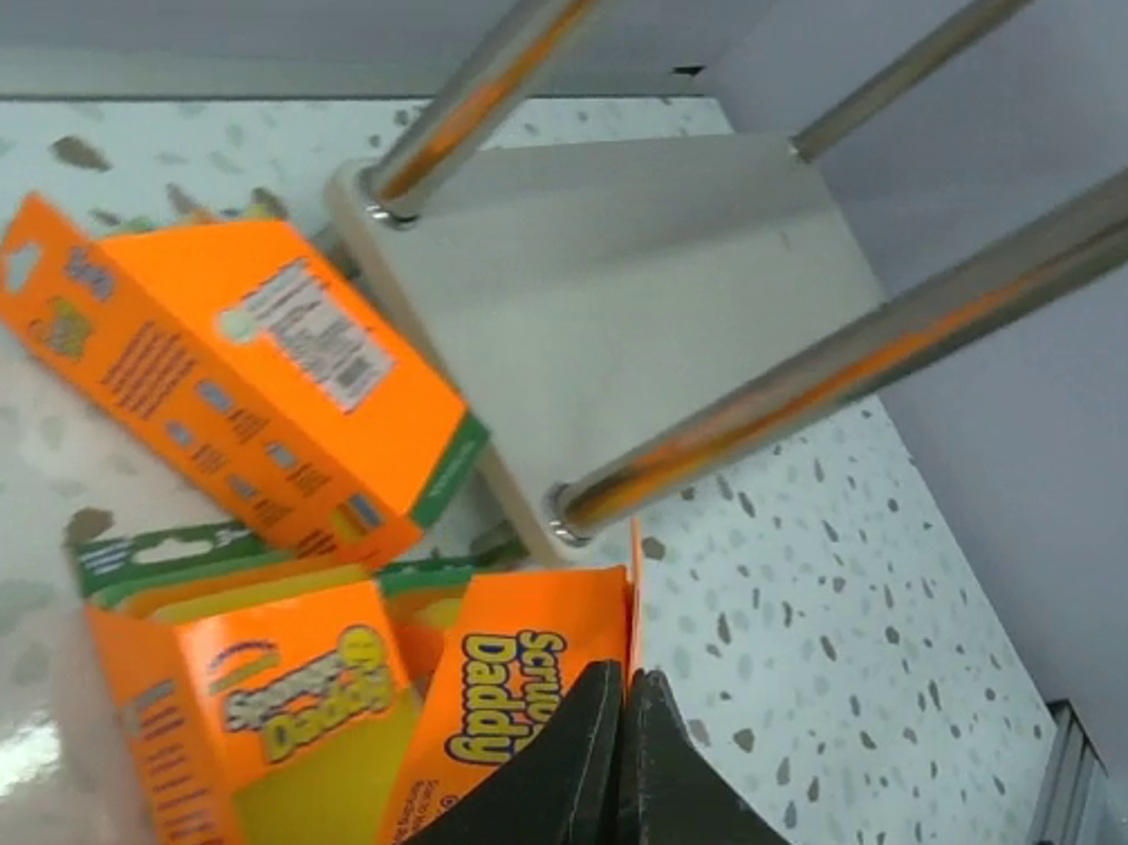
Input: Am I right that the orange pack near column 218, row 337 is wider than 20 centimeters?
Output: no
